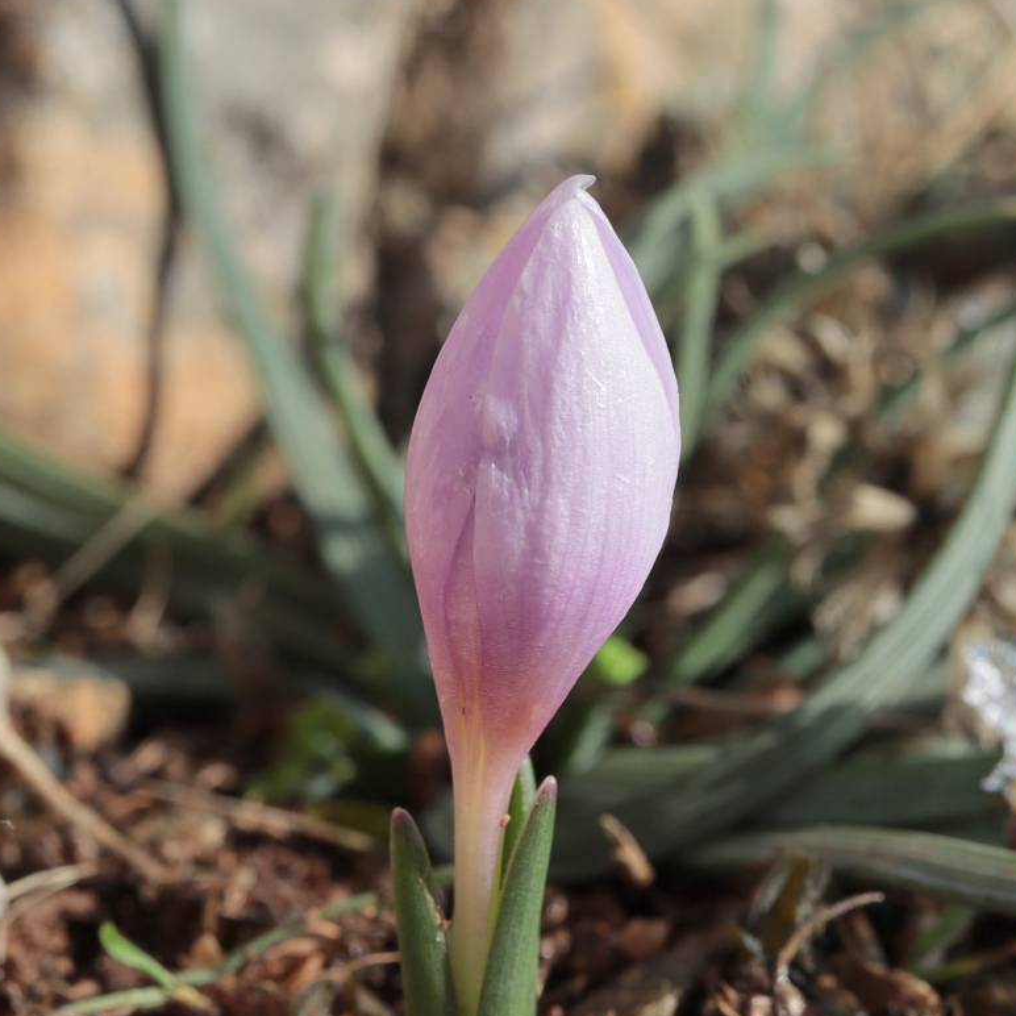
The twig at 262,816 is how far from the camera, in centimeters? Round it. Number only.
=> 20
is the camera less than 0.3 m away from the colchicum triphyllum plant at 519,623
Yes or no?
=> yes
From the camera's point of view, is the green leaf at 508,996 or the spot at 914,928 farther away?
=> spot at 914,928
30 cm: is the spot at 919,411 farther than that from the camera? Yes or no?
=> no
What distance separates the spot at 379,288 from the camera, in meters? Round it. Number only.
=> 0.27
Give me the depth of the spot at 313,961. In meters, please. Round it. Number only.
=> 0.18
